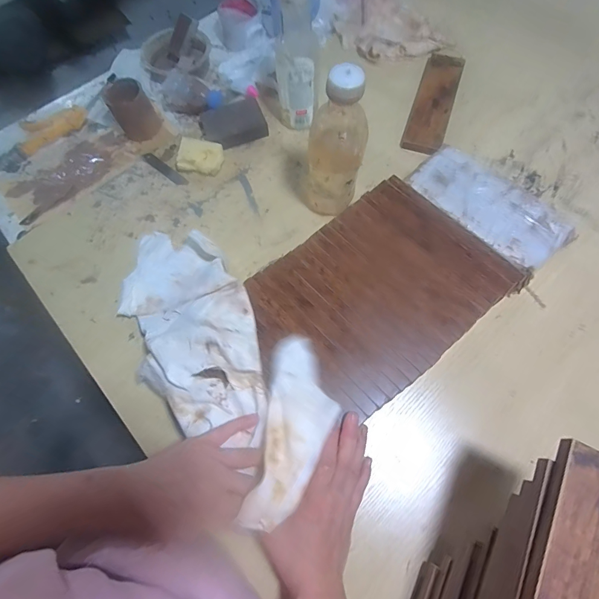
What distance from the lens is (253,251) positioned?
1.781ft

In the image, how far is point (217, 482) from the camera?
0.34 meters

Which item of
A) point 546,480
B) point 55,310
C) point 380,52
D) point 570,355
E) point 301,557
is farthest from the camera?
point 380,52

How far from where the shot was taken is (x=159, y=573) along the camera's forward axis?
308mm

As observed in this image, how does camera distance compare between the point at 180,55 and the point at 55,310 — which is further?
the point at 180,55

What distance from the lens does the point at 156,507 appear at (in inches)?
12.78

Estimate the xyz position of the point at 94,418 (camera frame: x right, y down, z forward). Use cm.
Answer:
(-75.8, 43.9, 136.9)

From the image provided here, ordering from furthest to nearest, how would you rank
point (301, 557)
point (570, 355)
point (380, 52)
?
point (380, 52), point (570, 355), point (301, 557)

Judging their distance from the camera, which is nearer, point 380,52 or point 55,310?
point 55,310

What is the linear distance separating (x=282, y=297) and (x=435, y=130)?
392mm

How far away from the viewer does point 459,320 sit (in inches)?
16.63

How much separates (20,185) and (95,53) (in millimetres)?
1031

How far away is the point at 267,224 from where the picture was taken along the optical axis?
1.845 ft

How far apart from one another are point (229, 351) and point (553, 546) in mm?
309

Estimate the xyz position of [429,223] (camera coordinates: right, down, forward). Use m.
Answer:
(0.167, -0.099, 0.477)

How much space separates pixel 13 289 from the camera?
1.63m

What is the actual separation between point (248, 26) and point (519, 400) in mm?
766

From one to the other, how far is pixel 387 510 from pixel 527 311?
0.31 metres

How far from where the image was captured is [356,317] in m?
0.44

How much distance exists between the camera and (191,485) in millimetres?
333

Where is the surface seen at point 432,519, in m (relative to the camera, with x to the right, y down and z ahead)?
(0.148, 0.245, 0.412)

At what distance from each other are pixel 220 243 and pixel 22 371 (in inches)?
57.32

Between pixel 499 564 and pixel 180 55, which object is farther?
pixel 180 55
